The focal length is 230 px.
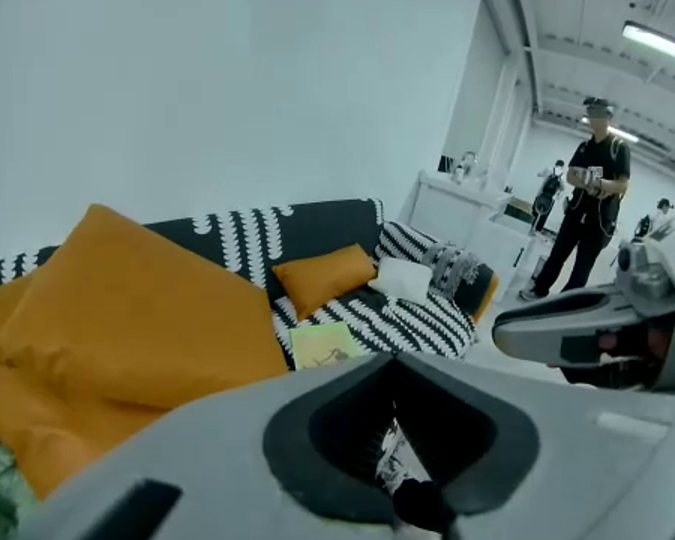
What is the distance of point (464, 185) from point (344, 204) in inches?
30.40

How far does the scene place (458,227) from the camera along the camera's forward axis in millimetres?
1211

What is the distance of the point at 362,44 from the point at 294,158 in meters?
0.51

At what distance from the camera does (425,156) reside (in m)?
1.22

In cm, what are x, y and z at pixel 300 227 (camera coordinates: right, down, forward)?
(-13.0, -14.6, 78.9)

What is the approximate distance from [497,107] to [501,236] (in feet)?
7.79

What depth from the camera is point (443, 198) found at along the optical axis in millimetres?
1217

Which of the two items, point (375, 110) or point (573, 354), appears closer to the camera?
point (573, 354)

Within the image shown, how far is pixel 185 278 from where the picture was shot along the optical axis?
469mm

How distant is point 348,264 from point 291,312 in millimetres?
259

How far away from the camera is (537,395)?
0.171 ft

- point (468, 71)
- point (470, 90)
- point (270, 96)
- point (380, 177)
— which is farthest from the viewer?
point (470, 90)

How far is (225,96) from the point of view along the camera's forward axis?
49.1cm

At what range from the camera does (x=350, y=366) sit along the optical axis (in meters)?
0.10

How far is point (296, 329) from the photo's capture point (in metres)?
0.64

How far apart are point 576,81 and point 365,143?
446.5 centimetres

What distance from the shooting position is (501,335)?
13.4 cm

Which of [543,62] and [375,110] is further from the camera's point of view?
[543,62]

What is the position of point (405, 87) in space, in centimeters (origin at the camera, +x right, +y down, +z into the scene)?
(28.3, -86.7, 83.8)

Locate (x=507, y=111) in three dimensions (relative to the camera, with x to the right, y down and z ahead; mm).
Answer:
(2148, -2099, 1987)

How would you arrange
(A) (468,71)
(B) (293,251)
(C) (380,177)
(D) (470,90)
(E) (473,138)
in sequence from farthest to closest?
(E) (473,138) > (D) (470,90) > (A) (468,71) > (C) (380,177) > (B) (293,251)

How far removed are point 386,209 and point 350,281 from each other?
58.0 centimetres

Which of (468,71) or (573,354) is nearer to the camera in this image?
(573,354)
